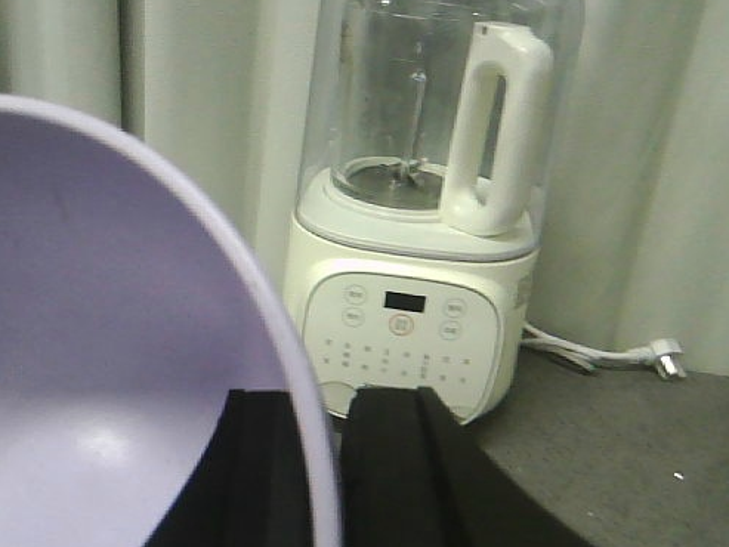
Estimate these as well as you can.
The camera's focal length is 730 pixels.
Prompt: Let me know the depth of the spot at pixel x=299, y=223. Measure in millimeters. No need to be exact.
Response: 572

Prompt: what depth is the spot at pixel x=323, y=445 at
Measure in millimeters. No need to be exact.
Response: 90

Prompt: what is distance between the spot at pixel x=323, y=445 and the spot at pixel x=87, y=145
Measure in millimeters. No need to be exact.
Response: 64

Prompt: How far does the camera sit from the spot at pixel x=108, y=427 in millimeters? No need to be exact.
Response: 158

Prompt: If I'm looking through this camera, how far away is the spot at pixel x=385, y=265 in millimeters? No need to be exact.
Response: 539

